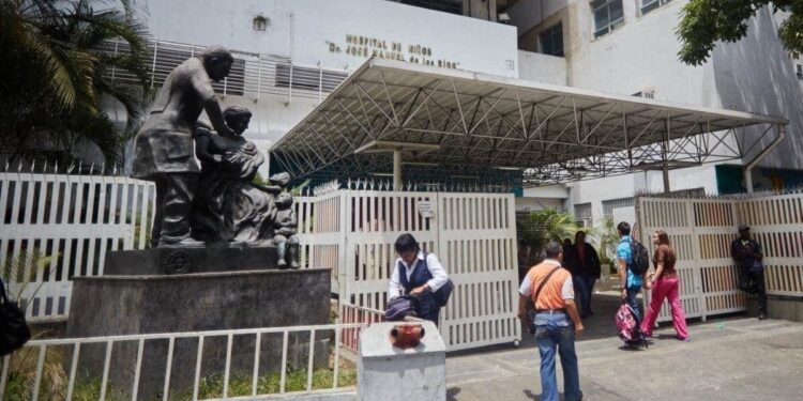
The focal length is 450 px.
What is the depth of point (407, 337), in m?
3.02
